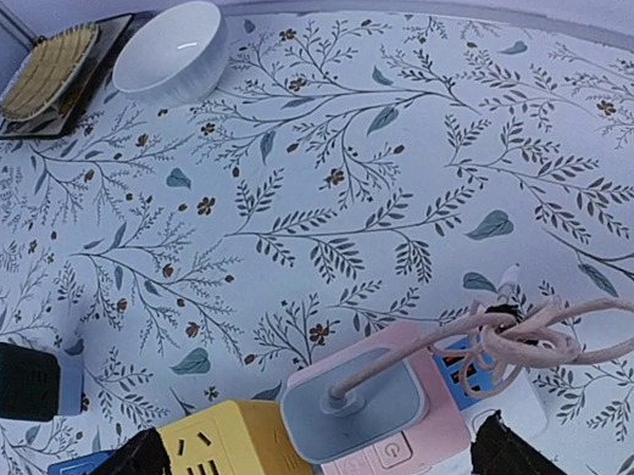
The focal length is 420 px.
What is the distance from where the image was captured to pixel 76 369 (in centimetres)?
29.8

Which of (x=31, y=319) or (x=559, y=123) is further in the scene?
(x=31, y=319)

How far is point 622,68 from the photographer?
0.263m

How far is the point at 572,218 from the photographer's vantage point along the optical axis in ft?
0.780

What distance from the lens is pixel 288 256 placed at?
289 millimetres

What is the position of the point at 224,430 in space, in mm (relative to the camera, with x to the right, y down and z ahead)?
(-40, 85, 166)

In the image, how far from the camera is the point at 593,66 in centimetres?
27.2

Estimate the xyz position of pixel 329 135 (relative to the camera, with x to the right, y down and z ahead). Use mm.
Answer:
(10, -79, 317)

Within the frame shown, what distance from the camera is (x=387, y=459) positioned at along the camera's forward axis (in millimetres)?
143

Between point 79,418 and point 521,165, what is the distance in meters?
0.400

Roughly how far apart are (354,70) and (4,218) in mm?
460

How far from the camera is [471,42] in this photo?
31.4 centimetres

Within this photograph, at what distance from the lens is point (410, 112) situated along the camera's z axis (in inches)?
11.98

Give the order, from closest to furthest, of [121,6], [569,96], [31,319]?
[569,96], [31,319], [121,6]

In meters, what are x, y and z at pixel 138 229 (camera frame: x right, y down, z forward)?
(-0.157, -0.007, 0.342)

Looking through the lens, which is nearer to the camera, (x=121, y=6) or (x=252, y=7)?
(x=252, y=7)

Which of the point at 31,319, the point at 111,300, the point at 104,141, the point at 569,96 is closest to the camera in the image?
the point at 569,96

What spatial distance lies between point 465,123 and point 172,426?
0.895 feet

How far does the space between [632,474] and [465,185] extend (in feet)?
0.721

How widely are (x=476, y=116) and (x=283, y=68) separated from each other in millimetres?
181

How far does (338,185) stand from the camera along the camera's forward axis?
29.8cm

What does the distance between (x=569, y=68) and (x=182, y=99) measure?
1.084 feet

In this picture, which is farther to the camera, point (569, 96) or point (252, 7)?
point (252, 7)
